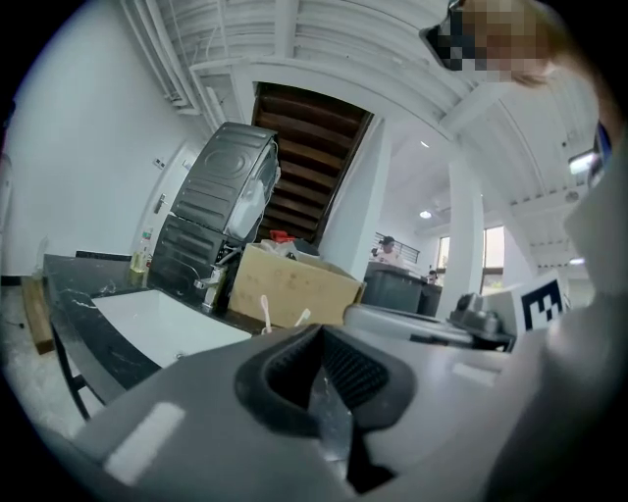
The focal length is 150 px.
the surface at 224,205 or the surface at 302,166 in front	surface at 224,205
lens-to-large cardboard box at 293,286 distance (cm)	58.4
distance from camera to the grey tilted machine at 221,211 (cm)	83.2
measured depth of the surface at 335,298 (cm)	60.9
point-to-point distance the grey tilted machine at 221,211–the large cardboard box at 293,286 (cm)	69.6
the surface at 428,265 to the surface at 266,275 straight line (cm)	290.0
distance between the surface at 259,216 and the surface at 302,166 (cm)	111.6
